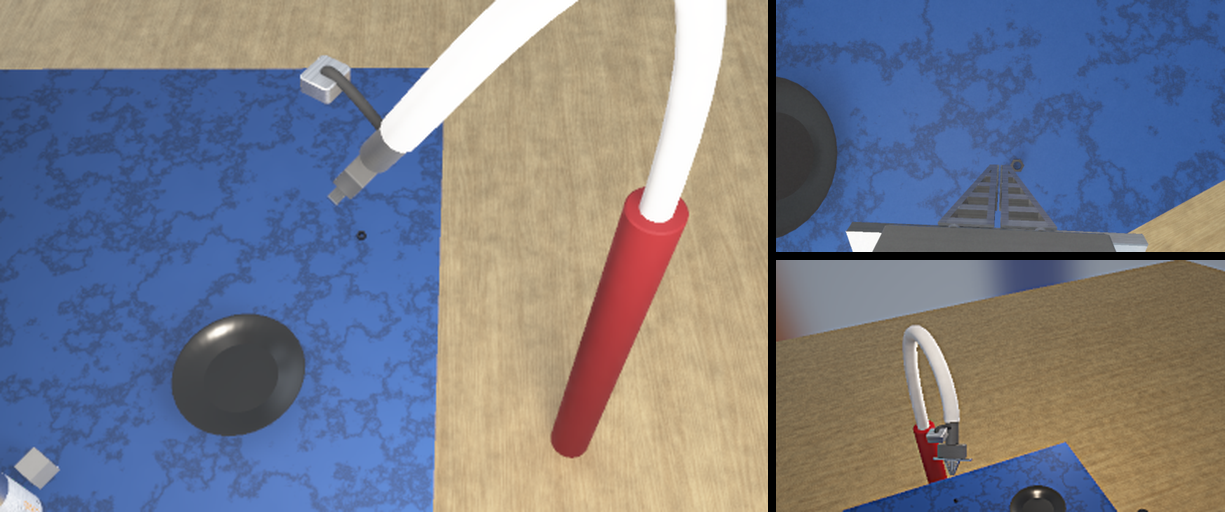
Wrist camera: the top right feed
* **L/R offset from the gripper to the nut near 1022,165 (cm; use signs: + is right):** 2.0
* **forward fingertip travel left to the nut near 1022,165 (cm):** 9.9
